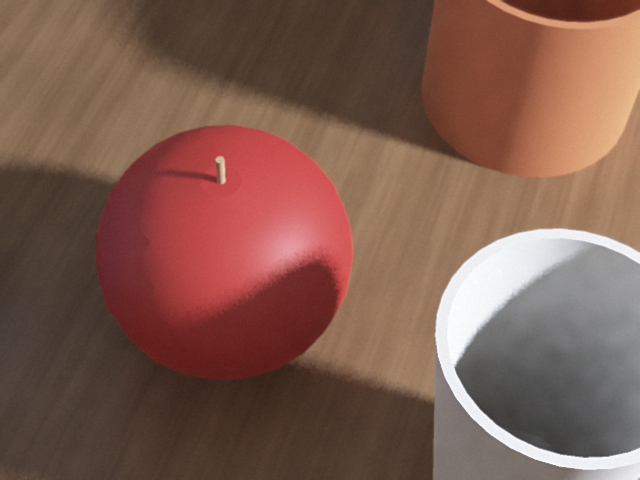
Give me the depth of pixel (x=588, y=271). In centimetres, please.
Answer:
33.0 centimeters.
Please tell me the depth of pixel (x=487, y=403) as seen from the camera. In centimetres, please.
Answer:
38.0 centimeters.
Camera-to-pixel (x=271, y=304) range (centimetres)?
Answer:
35.5 centimeters.
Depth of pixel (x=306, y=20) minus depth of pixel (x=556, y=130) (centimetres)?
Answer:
6.6 centimeters.
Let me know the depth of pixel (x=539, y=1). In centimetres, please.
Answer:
49.1 centimeters.
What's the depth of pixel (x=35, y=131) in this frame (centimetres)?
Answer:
46.3 centimeters.
